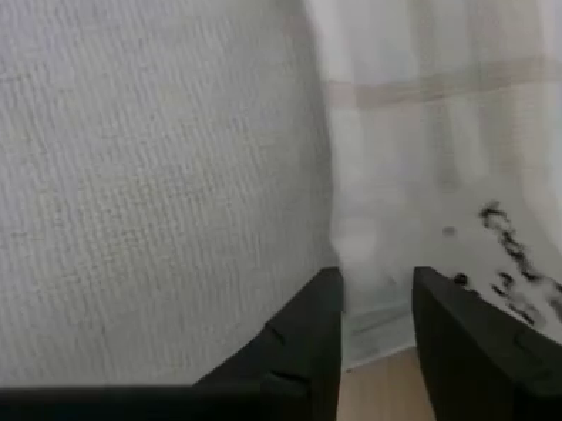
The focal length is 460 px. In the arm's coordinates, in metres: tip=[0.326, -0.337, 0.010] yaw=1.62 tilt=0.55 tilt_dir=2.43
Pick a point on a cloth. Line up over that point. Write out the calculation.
Cloth: at (450, 24)
Spot straight below the gripper: (363, 280)
Offset right in the picture ≈ 0.026 m
Offset up in the picture ≈ 0.069 m
Picture right, in the arm's axes = (cos(yaw), sin(yaw)) = (cos(1.62), sin(1.62)) = (-0.049, 0.999)
Picture up, in the arm's axes = (-sin(yaw), cos(yaw)) = (-0.999, -0.049)
Move = offset right * picture right + offset up * picture up = 0.026 * (-0.049, 0.999) + 0.069 * (-0.999, -0.049) = (-0.070, 0.023) m
Target = tip + move = (0.326, -0.337) + (-0.070, 0.023) = (0.256, -0.314) m
Distance to move = sqrt((-0.070)^2 + 0.023^2) = 0.074 m
Lined up already (within 0.02 m)? 0.074 >= 0.02, so no
